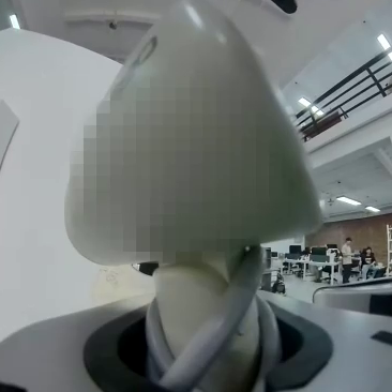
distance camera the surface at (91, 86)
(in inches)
Maybe 40.2 inches.

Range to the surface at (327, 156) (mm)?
I'd estimate 2048 millimetres.

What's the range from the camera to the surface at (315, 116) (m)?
The surface at (315, 116) sits about 2.528 metres away.

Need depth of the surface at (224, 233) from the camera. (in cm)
Depth: 6.4 centimetres.

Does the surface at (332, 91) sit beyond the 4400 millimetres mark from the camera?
No

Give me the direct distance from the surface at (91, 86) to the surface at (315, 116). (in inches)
approx 138.2 inches

